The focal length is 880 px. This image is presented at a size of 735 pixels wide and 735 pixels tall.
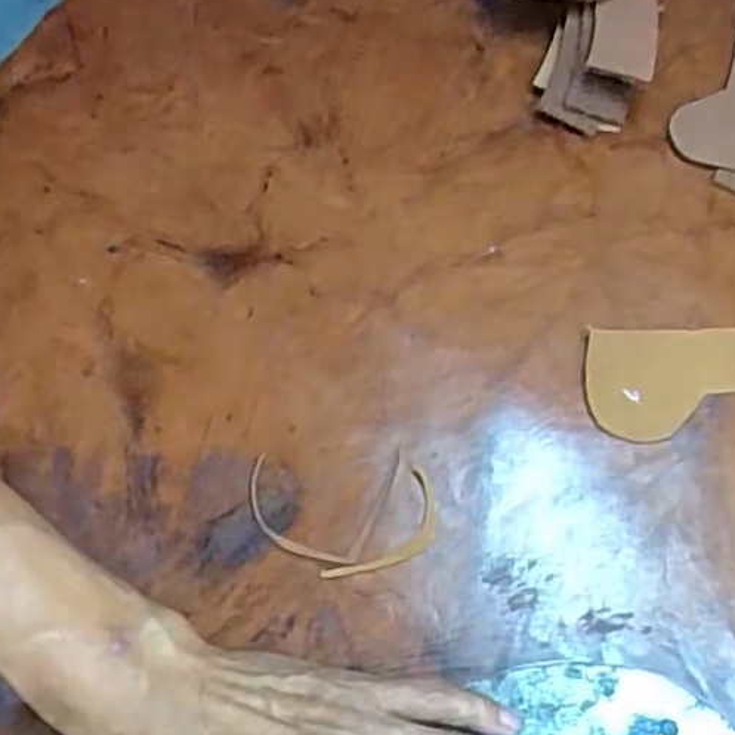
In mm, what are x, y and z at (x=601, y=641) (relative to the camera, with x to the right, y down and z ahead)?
(96, 113, 350)

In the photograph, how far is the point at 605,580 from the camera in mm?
362

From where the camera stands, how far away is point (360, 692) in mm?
329

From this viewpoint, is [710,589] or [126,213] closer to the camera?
[710,589]

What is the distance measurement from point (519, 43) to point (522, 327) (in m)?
0.17

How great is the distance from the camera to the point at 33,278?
0.45 m

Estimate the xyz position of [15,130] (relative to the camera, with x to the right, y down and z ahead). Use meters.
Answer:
(-0.192, -0.129, 0.503)

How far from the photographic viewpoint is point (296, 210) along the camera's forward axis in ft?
1.53

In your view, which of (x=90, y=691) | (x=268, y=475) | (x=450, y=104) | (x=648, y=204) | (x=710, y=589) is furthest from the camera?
(x=450, y=104)

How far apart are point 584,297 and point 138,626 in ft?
0.83

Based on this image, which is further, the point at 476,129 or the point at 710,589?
the point at 476,129

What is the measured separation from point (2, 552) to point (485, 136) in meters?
0.32

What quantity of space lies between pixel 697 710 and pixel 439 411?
167 millimetres

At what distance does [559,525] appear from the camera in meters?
0.38

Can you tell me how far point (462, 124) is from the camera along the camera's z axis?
18.89 inches

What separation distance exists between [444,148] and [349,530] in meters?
0.21

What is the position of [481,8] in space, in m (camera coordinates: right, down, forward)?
(0.065, -0.201, 0.504)

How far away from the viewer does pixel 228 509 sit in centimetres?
39.2

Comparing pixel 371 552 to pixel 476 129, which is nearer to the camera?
pixel 371 552

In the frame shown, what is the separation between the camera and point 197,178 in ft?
1.58

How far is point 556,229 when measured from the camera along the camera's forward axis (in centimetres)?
44.5

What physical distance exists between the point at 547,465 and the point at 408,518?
0.219 feet

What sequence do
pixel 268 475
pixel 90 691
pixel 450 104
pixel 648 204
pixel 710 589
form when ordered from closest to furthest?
pixel 90 691, pixel 710 589, pixel 268 475, pixel 648 204, pixel 450 104
